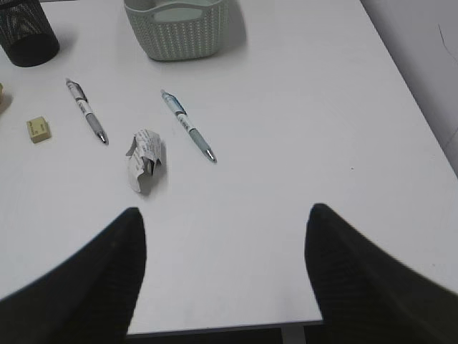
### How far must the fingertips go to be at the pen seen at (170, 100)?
38.1 centimeters

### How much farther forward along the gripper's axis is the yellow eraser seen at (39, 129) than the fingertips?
32.9 centimeters

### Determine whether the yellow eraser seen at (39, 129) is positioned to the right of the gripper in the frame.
No

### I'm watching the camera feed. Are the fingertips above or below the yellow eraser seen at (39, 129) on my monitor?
Below

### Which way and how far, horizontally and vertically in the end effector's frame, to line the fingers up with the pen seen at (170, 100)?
7.0 centimeters left, 5.3 centimeters down

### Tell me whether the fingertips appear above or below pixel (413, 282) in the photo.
Above

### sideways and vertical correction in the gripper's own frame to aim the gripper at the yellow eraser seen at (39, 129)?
23.1 centimeters left, 7.8 centimeters down

